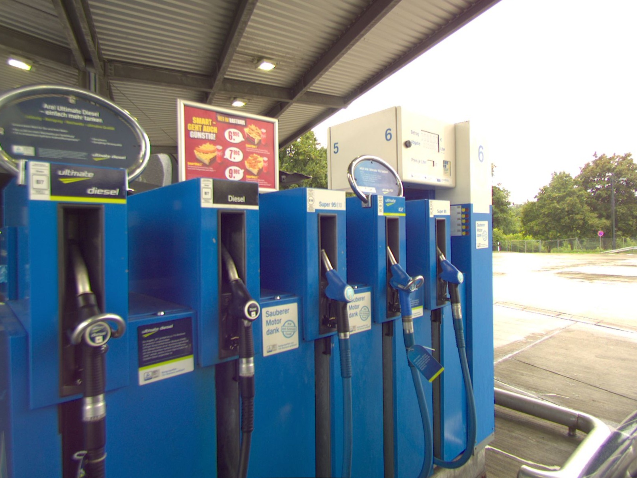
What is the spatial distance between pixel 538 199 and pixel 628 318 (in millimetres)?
51986

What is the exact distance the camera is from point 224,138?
1.55m

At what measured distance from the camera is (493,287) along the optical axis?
1166 centimetres

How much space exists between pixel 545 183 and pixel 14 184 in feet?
195

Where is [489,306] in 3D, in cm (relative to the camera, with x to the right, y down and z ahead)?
(370, 141, 865)

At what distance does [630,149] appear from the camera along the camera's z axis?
5215 cm

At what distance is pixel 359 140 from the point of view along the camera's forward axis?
2.07 metres

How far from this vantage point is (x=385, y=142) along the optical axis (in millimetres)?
2058

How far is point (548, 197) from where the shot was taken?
51.8 meters

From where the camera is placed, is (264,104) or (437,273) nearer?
(264,104)

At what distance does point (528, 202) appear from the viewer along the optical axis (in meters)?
56.7

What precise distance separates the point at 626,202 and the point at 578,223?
6.53 m

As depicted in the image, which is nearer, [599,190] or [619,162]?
[619,162]

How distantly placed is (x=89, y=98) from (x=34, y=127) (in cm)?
1562

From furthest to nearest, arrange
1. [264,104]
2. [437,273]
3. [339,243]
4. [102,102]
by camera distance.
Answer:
[437,273]
[339,243]
[264,104]
[102,102]

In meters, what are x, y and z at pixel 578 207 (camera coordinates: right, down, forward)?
(31.66, -3.73, 48.88)

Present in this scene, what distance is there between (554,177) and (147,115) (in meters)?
62.8

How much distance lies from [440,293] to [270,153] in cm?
946

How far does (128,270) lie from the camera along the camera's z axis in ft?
7.38

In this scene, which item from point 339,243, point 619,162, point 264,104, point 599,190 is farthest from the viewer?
point 599,190

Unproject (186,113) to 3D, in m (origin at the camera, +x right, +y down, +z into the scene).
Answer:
(-0.48, -0.44, 1.42)

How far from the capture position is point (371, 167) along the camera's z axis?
1.82 meters

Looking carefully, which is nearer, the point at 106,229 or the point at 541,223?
the point at 106,229
